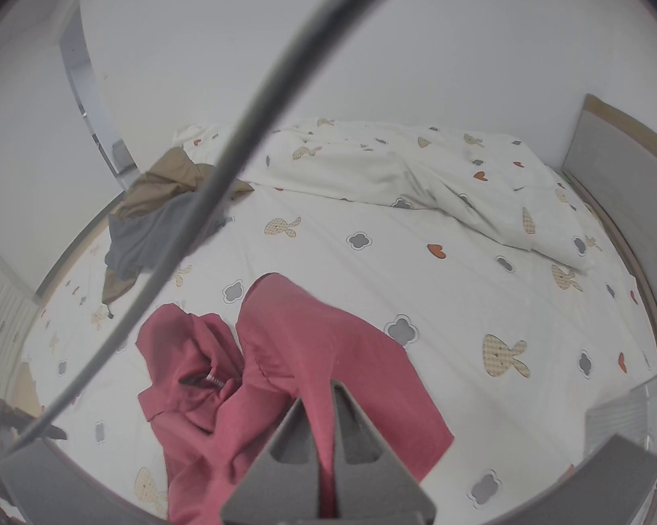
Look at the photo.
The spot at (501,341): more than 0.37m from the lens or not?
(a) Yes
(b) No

(b)

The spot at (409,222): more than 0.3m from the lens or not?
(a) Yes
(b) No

(a)

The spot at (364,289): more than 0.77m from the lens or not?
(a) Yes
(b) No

(b)

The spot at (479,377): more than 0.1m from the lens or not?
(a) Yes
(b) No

(a)

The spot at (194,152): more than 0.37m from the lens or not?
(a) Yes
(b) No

(a)

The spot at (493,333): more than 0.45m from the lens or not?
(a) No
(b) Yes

(a)

